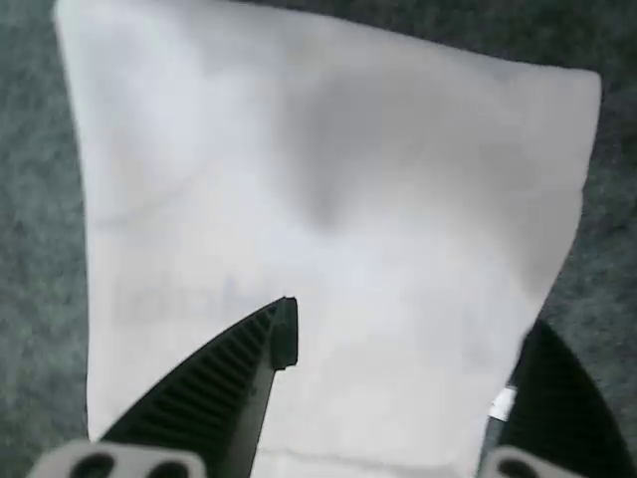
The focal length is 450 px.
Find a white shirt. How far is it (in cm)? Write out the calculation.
Pixel: (328, 178)
Edges: (85, 214), (550, 288)
Size in pixels = sqrt((550 - 85)**2 + (288 - 214)**2) = 471 px
Real size ~ 17.3 cm
Distance = focal length * real size / size in pixels = 450 * 17.3 / 471 = 16.5 cm
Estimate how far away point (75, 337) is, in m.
0.187
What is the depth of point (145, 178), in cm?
16.1
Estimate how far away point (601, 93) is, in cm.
14.0
